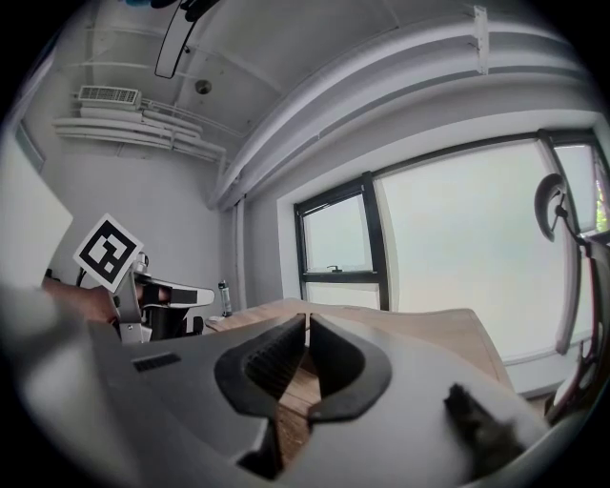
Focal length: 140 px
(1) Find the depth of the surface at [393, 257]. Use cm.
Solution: Roughly 107.9 centimeters
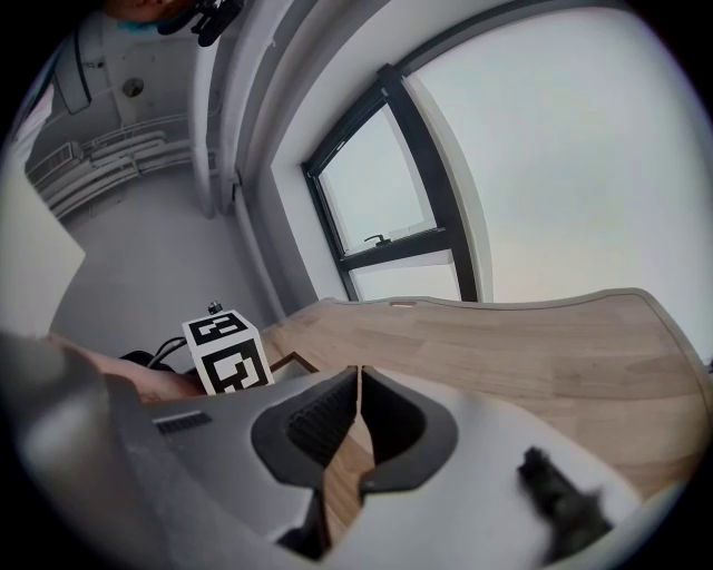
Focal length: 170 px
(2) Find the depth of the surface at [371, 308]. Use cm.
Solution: Roughly 63.9 centimeters
